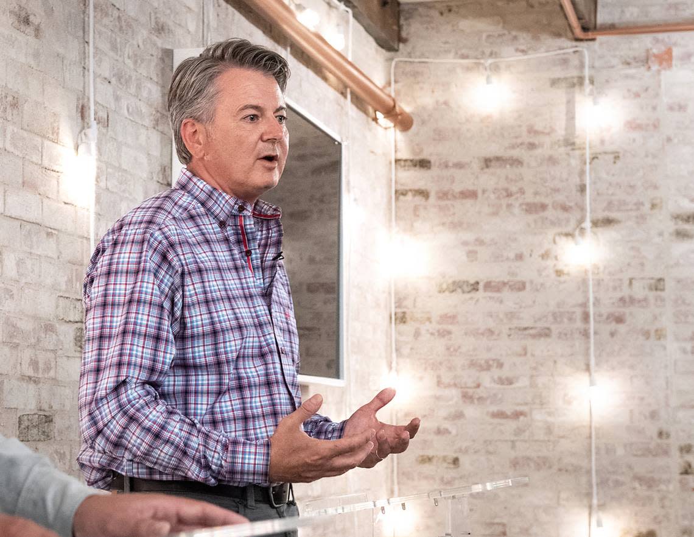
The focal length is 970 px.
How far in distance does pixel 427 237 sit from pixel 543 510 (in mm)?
1535

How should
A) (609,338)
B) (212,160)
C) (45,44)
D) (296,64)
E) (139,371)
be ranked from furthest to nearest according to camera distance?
(609,338) → (296,64) → (45,44) → (212,160) → (139,371)

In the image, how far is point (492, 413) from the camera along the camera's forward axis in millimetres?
5023

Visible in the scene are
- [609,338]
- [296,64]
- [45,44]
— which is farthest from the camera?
[609,338]

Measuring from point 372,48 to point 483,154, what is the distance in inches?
32.4

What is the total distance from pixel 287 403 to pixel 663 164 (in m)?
3.70

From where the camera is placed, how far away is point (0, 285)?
2271 millimetres

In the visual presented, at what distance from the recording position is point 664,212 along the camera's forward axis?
496cm

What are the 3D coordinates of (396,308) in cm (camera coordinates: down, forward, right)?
(22, 525, 27)

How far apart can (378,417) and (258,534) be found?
160 inches

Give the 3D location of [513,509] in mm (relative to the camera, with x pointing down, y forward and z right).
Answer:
(1226, 4918, 846)

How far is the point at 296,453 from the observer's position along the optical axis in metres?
1.62

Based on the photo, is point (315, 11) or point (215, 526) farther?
point (315, 11)

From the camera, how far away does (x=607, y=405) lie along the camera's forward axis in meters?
4.89

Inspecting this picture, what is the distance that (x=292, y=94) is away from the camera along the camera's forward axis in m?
4.09

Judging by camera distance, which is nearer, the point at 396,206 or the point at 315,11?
the point at 315,11

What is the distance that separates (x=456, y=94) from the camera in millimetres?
5289

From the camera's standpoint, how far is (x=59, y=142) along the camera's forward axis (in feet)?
8.30

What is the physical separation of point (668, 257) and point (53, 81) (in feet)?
11.3

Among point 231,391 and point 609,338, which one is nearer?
point 231,391

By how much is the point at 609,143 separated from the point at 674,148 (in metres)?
0.33

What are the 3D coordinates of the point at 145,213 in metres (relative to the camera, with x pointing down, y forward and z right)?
(-0.10, 1.82, -0.38)

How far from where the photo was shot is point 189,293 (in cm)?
177
